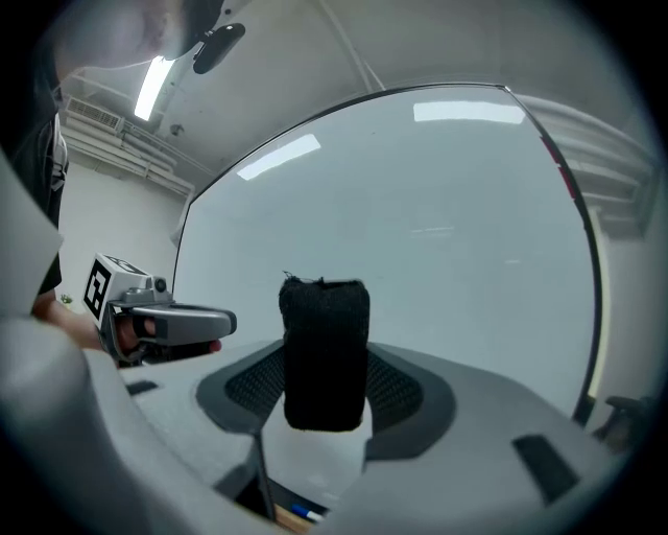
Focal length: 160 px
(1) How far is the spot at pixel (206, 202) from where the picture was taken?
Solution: 50.7 cm
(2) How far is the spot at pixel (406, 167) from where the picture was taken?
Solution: 20.1 cm
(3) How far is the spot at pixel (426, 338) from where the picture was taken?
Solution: 15.9 cm
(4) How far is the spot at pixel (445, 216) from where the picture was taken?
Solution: 17.0 cm
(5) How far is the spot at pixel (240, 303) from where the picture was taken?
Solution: 29.9 cm
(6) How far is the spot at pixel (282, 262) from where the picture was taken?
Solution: 26.6 cm
